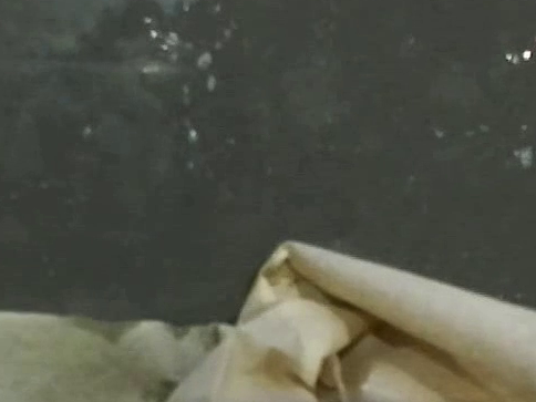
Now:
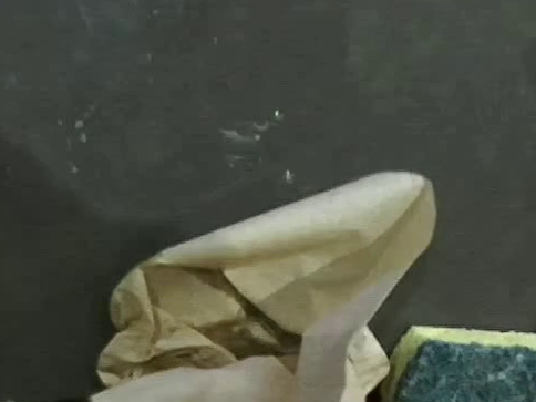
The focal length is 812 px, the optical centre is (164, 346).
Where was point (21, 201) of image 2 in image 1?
[105, 186]
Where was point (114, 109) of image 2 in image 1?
[264, 33]
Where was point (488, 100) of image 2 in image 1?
out of view
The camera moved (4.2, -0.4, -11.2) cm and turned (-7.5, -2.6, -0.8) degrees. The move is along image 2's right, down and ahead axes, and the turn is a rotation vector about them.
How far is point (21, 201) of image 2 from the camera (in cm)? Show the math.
Match in image 1: (105, 186)
Lens distortion: small
Without the rotation = (105, 186) rotated by (7.5, 2.6, 0.8) degrees = (144, 72)
Disparity in y = 72 - 201 = -129 px
Pixels from centre = 72 - 346 = -274 px
Depth = (focal length · move down - pixels from centre · move ahead) / disparity = (812 · (-0.4) - (-274) · (-11.2)) / (-129) = (-324.8 - 3068.8) / (-129) = -3393.6 / (-129) = 26.3 cm
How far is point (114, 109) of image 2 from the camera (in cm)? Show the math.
Match in image 1: (264, 33)
Lens distortion: small
Without the rotation = (264, 33) rotated by (7.5, 2.6, 0.8) degrees = (315, -97)
Disparity in y = -97 - 109 = -206 px
Pixels from centre = -97 - 346 = -443 px
Depth = (focal length · move down - pixels from centre · move ahead) / disparity = (812 · (-0.4) - (-443) · (-11.2)) / (-206) = (-324.8 - 4961.6) / (-206) = -5286.4 / (-206) = 25.7 cm
